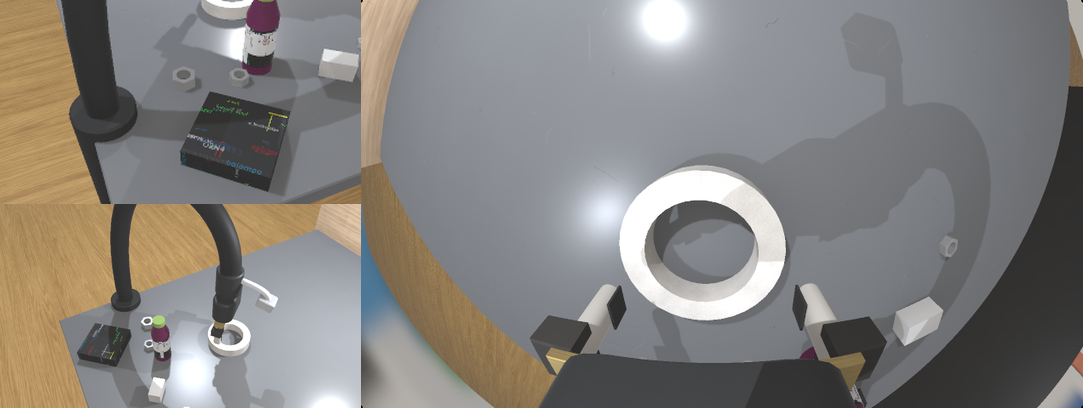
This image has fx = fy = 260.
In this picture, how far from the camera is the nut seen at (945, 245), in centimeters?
18.1
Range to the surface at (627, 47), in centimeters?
14.9
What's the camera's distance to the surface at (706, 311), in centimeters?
17.8
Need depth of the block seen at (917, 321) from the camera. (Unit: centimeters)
18.7
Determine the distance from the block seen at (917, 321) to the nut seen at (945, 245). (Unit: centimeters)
8.0
